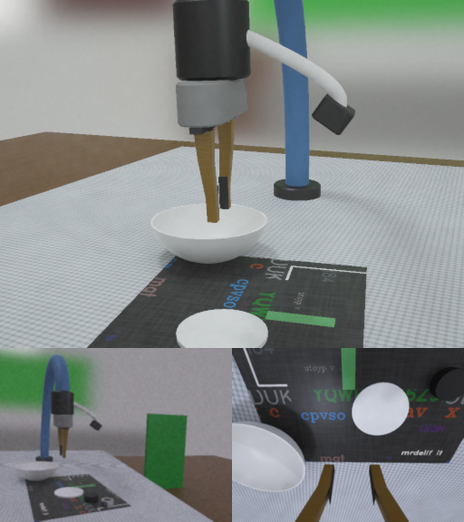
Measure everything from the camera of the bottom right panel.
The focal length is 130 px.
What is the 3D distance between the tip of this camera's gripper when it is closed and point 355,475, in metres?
0.187

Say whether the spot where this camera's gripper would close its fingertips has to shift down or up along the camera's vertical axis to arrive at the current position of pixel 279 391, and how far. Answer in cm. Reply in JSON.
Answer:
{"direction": "up", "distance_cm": 9.9}

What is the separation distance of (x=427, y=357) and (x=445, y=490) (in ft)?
1.039

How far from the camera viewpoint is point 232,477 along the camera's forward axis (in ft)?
0.807

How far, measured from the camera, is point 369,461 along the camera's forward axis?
0.914ft

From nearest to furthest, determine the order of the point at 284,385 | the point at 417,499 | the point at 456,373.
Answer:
the point at 456,373 → the point at 284,385 → the point at 417,499

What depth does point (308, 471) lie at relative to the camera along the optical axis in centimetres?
30.5

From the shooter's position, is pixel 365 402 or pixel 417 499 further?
pixel 417 499

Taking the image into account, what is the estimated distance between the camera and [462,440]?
24.5cm

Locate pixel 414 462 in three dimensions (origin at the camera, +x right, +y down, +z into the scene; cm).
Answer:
(13.8, 5.7, 27.6)

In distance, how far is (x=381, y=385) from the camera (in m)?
0.188

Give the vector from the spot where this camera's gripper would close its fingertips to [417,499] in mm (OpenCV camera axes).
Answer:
(182, 140, 222)

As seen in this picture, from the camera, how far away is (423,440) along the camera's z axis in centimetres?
24.4

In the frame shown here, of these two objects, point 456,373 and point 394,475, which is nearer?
point 456,373

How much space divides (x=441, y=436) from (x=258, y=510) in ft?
1.758

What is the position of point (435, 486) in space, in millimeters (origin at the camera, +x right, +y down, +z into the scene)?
(214, 126, 323)

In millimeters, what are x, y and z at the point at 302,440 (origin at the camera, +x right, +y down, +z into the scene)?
(-86, 10, 252)

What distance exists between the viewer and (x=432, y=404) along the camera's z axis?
20.5cm

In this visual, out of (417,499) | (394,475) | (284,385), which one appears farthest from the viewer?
(417,499)

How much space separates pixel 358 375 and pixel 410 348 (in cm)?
7.1

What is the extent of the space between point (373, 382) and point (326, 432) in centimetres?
11.5

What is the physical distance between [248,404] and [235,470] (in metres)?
0.132

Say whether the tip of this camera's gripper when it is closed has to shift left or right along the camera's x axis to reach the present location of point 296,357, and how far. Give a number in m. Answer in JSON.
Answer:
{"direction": "left", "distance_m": 0.072}

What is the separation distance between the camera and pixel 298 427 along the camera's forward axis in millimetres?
237

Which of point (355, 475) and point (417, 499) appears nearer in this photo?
point (355, 475)

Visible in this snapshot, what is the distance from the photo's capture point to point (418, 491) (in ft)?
1.100

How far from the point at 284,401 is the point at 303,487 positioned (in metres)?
0.228
